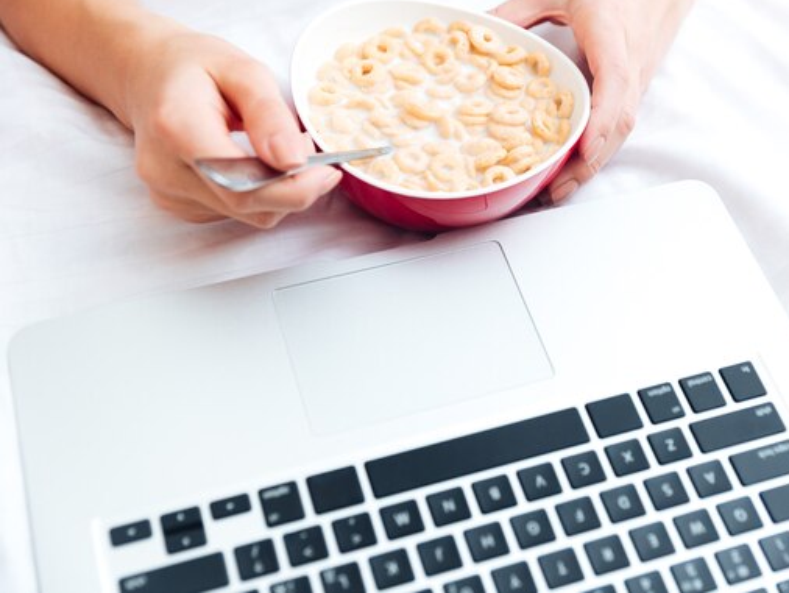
1. What's the spatial distance between the metal spoon at pixel (265, 173) and the laptop key at pixel (736, 428)? Tell me briefly.
roughly 23.7 cm
2. the depth at the laptop key at pixel (736, 428)? Tell me briefly.
Approximately 70.4 cm.
3. How far into the scene is the black key at pixel (476, 453), counting from the camera? Tell me briefly.
Close to 68.9 cm.
4. Estimate, in the real 3D scene, the distance from the red bowl at pixel (423, 200) to the bowl of cereal at pixel (438, 110). Tell me briefly.
Around 6.9 cm.
